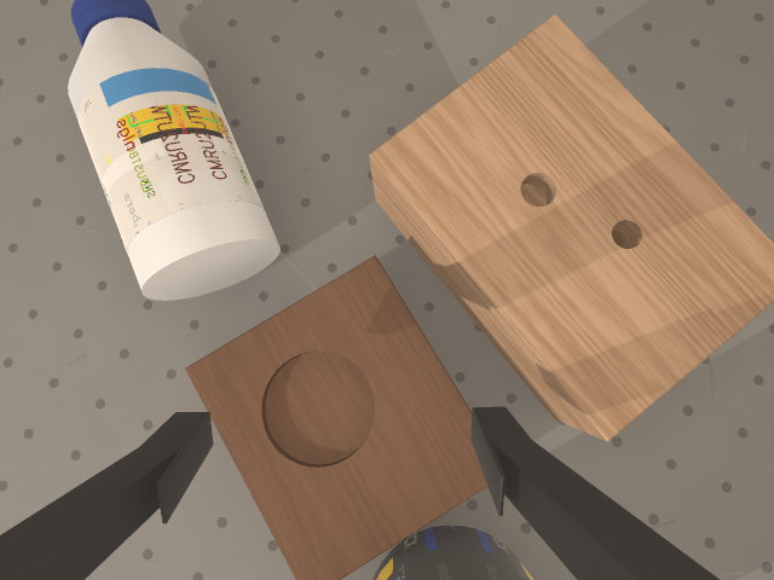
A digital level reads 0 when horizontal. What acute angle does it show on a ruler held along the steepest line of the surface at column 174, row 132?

26°

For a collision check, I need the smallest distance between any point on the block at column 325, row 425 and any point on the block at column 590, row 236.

0.017 m

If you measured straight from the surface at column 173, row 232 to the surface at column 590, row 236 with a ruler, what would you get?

0.133 m

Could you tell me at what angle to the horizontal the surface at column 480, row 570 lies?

90°

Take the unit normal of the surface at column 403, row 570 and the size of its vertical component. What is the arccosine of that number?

90°

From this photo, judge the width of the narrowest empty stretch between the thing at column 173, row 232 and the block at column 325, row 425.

0.022 m

